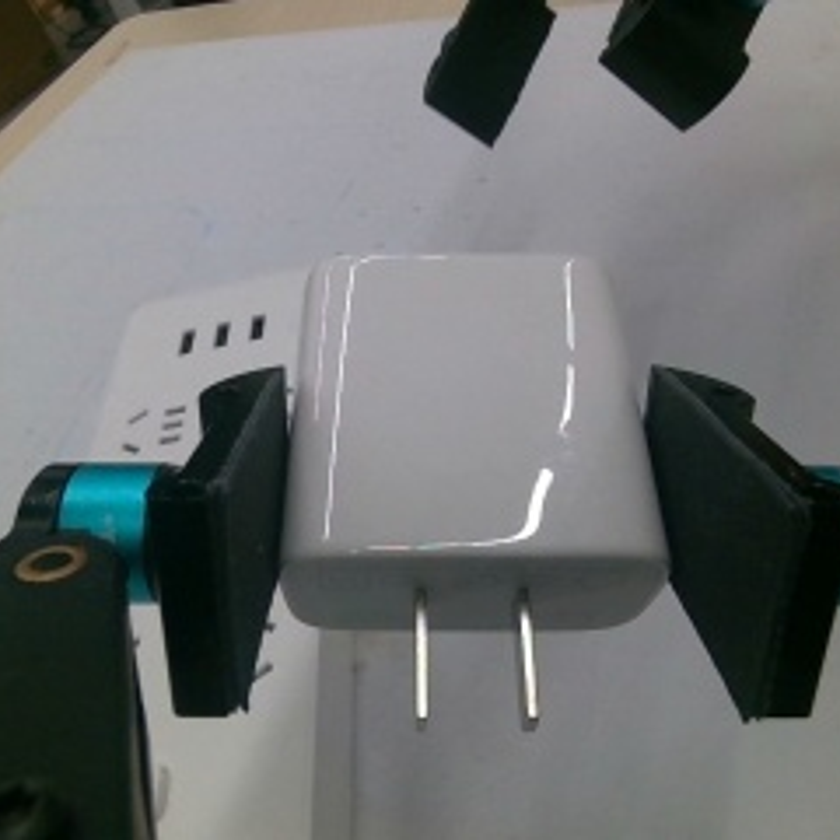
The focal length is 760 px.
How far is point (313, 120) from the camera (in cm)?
43.0
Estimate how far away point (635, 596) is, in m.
0.09
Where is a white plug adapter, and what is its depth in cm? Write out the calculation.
Position in the image: (474, 491)
Endpoints: (292, 444), (642, 444)
Apparent size = 642 − 292 = 350 px
Physical size ≈ 4.0 cm
Distance = focal length × physical size ÷ apparent size = 760 × 4.0 ÷ 350 = 8.7 cm
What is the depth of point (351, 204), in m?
0.37
